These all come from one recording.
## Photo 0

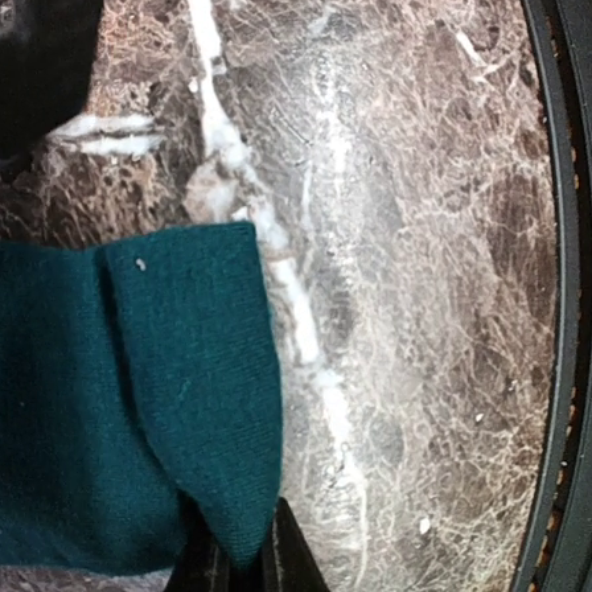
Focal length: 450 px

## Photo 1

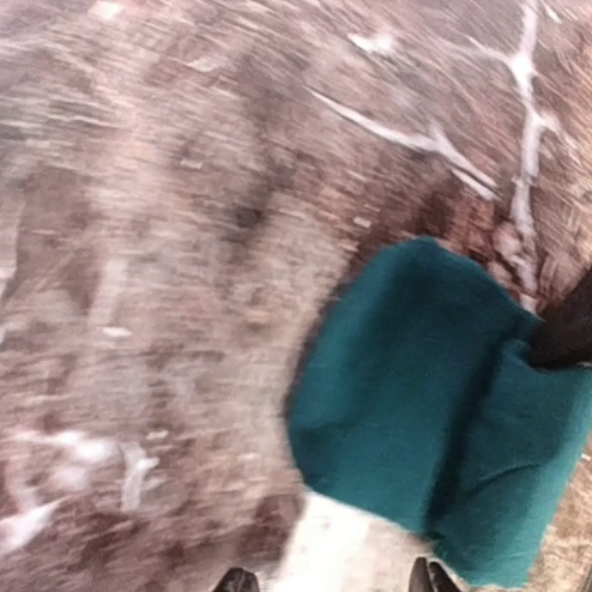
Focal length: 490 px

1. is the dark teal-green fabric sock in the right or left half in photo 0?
left
